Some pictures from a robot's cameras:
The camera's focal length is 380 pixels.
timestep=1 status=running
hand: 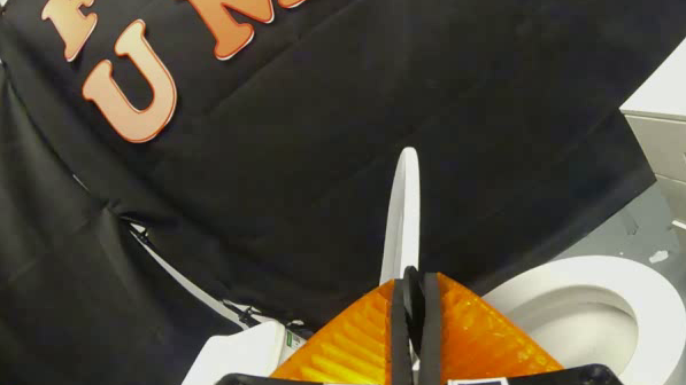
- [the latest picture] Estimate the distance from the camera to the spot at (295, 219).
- Around 114.6 centimeters.
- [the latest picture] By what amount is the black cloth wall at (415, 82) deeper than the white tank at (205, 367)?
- The black cloth wall at (415, 82) is 33.9 centimeters farther back.
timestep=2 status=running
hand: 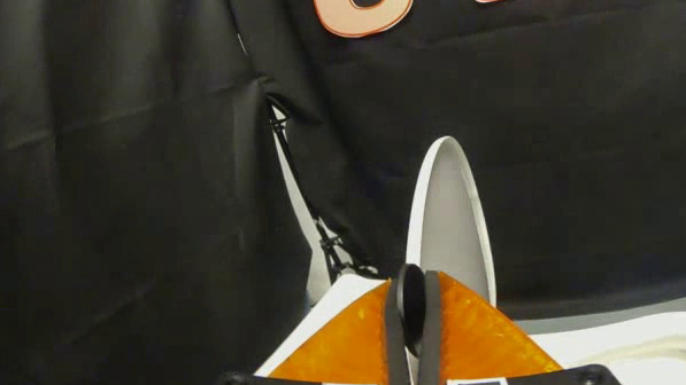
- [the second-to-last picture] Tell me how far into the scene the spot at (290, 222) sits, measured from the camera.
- Close to 115.4 centimeters.
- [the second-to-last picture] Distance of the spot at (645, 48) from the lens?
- Depth: 79.9 centimeters.
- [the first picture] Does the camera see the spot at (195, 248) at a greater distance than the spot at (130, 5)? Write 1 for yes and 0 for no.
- 1
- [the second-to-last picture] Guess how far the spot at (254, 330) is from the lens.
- 66.8 centimeters from the camera.
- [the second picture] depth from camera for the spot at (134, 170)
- The camera is 81.2 centimeters from the spot at (134, 170).
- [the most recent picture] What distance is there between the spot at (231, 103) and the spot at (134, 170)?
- Best guess: 38.5 centimeters.
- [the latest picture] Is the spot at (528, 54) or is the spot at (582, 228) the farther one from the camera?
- The spot at (582, 228) is farther.
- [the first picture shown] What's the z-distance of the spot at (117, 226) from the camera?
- Somewhere near 112.3 centimeters.
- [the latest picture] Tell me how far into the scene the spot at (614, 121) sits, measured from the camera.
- About 77.8 centimeters from the camera.
